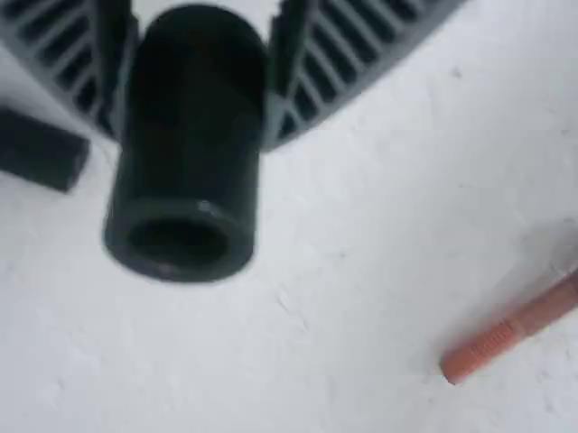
Input: Calculate the distance from the point at <230, 50> to the point at <179, 29>. Give it in centimetres.
Output: 1.6 cm
Input: So how much further back is the point at <456, 329> than the point at <179, 29>, then?
Options: 40.0 cm | 20.8 cm | 10.8 cm | 5.6 cm
Output: 10.8 cm
Input: Please tell me the depth of the point at <221, 41> as seen from the camera.
Options: 11.6 cm | 6.6 cm | 20.2 cm | 3.8 cm
Output: 11.6 cm
Input: What's the camera depth reading for the point at <167, 37>?
Options: 11.5 cm | 7.1 cm
Output: 11.5 cm
